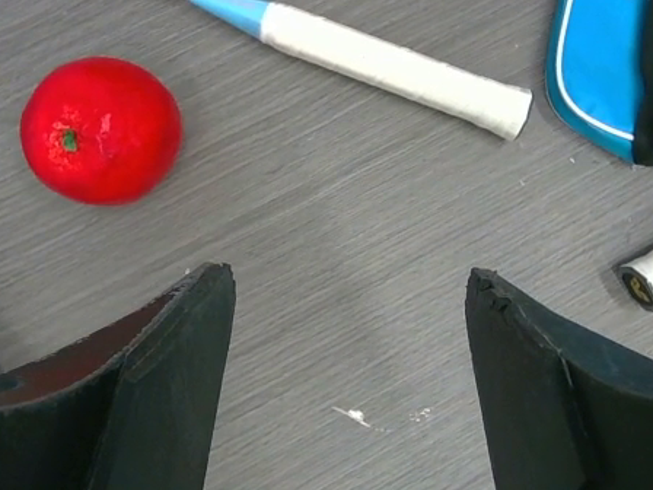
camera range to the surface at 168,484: 102 mm
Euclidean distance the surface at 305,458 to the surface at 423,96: 215 mm
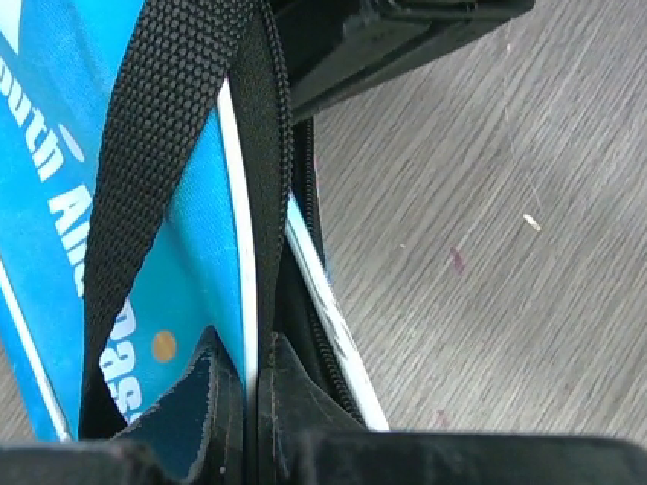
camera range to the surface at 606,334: 245 mm
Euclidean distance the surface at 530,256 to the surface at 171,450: 203 mm
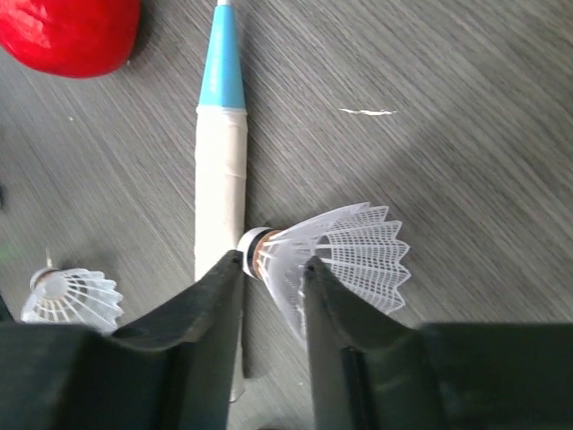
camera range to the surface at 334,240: 169 mm
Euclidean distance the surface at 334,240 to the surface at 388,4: 101 mm
